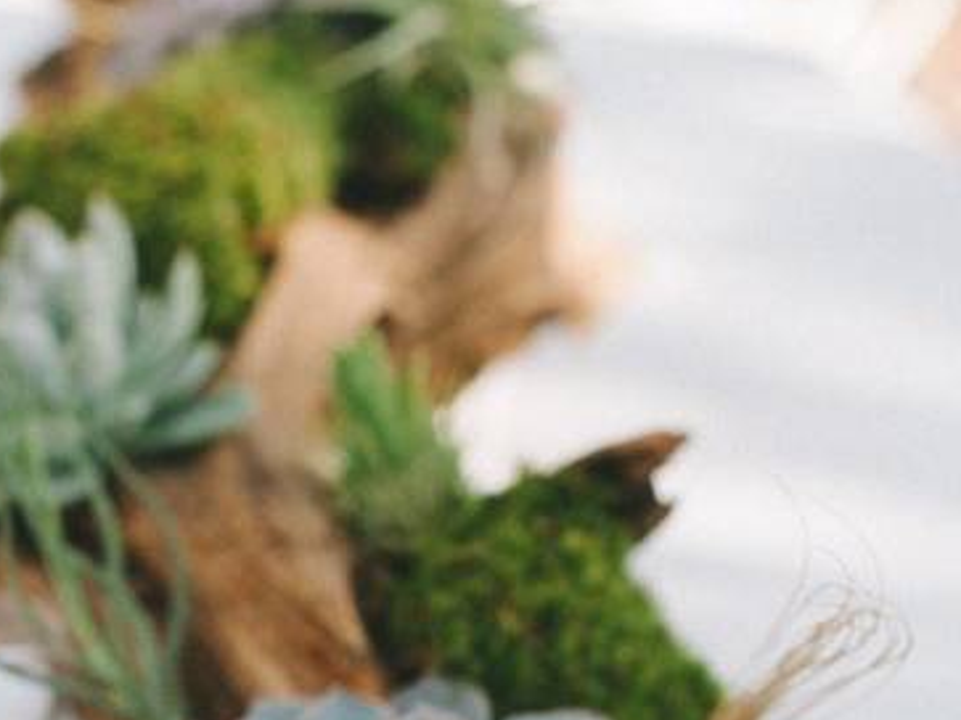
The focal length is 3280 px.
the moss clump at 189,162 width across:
0.11m
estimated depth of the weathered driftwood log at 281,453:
1.00m
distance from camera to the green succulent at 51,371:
0.95m
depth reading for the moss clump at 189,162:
1.08m
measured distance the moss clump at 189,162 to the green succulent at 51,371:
0.15m
